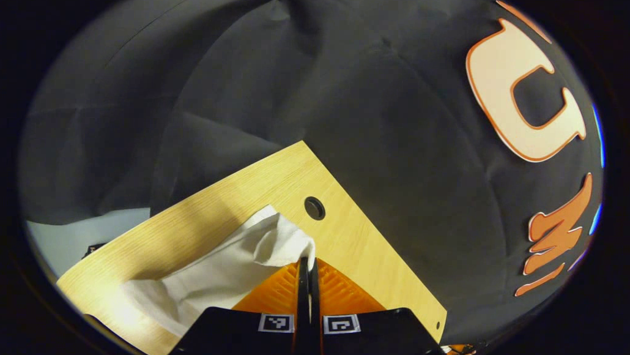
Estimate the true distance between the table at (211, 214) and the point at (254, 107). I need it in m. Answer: distance from the table at (211, 214) to the point at (254, 107) is roughly 0.287 meters
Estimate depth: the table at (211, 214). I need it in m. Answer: Seen from the camera, the table at (211, 214) lies at a depth of 0.245 meters.
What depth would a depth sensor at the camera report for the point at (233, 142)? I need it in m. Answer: From the viewpoint of this photo, the point at (233, 142) is 0.452 meters away.
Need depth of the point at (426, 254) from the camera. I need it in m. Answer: The distance between the lens and the point at (426, 254) is 0.491 meters.
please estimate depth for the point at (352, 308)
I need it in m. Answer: The point at (352, 308) has a depth from the camera of 0.075 meters.
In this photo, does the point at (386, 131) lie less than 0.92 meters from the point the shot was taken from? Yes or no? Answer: yes
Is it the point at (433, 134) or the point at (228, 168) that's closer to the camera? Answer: Of the point at (433, 134) and the point at (228, 168), the lower depth value goes to the point at (433, 134).
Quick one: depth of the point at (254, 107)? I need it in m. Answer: In this image, the depth of the point at (254, 107) is roughly 0.403 meters.
